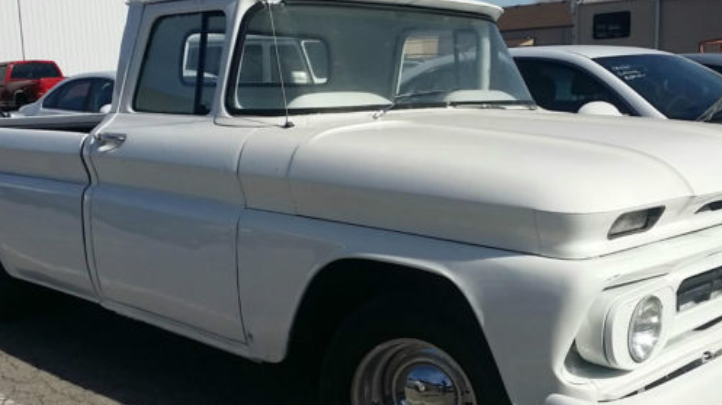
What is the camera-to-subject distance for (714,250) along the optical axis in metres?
2.96

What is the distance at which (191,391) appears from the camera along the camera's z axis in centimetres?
451

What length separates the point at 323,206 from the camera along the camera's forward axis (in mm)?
3283

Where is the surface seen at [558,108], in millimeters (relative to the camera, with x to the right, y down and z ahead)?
(1559, -745, 7067)

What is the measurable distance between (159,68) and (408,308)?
6.51ft

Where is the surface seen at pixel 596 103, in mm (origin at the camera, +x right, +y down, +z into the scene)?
(1318, -553, 5012)

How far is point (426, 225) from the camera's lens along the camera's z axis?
296cm

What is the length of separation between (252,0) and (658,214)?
6.59 feet

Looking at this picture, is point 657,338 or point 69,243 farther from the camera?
point 69,243

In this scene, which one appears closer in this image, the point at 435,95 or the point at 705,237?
the point at 705,237

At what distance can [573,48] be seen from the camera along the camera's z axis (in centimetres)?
755

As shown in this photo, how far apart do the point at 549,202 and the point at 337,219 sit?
0.89m

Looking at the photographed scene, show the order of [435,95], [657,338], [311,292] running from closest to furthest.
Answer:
[657,338], [311,292], [435,95]

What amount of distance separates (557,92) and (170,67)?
3821 mm

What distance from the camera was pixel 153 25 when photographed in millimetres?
4373

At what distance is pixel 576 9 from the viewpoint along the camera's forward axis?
46.0 feet

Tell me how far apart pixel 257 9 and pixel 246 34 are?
0.13 meters

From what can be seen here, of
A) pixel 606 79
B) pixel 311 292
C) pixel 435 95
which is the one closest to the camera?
pixel 311 292

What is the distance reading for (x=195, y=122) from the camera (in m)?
3.95

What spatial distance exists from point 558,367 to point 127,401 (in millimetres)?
2508

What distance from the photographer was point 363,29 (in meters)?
4.12

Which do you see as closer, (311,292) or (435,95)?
(311,292)

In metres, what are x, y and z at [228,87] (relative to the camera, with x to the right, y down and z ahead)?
(-0.57, -0.49, 3.87)
